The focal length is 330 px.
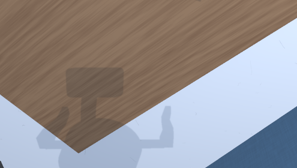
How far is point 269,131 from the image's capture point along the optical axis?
0.774 meters

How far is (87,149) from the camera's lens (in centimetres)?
53.1

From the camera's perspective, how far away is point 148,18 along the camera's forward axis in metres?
0.394

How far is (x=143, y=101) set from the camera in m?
0.467

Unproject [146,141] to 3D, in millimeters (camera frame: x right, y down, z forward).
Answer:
(-3, 87, 513)

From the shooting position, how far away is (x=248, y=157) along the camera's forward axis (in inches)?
30.77

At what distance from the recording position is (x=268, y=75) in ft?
1.406

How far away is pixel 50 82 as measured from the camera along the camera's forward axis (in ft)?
1.508

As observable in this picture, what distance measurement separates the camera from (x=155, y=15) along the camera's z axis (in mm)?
391

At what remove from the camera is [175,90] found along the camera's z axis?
0.452 metres
